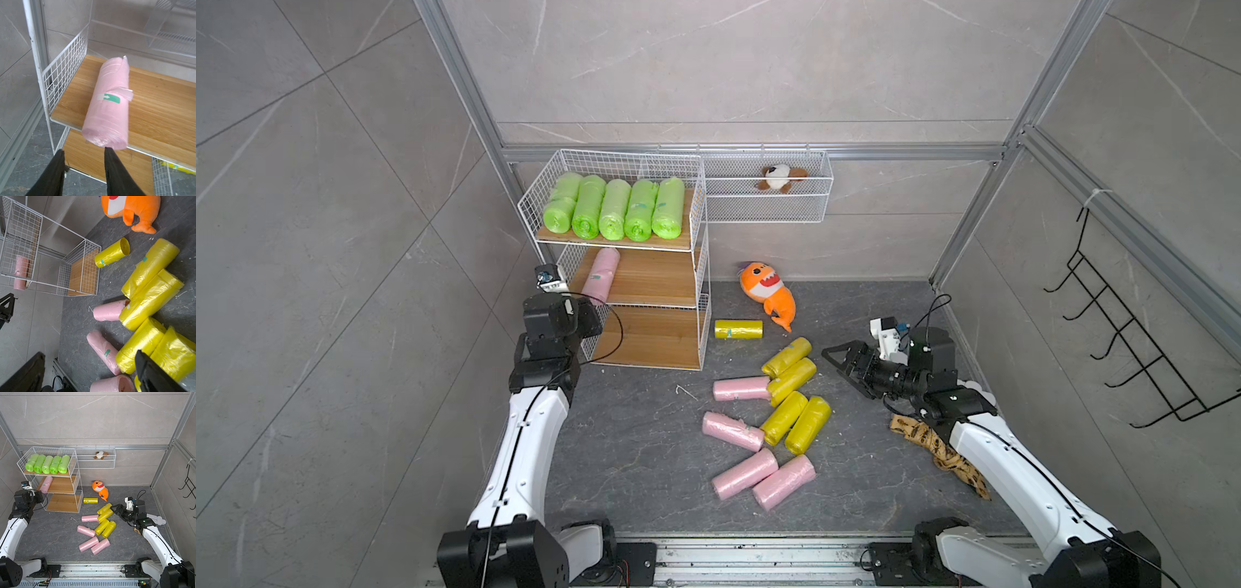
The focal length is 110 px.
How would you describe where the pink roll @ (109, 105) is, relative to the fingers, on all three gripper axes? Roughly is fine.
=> right by 29 mm; up by 19 mm; forward by 46 mm
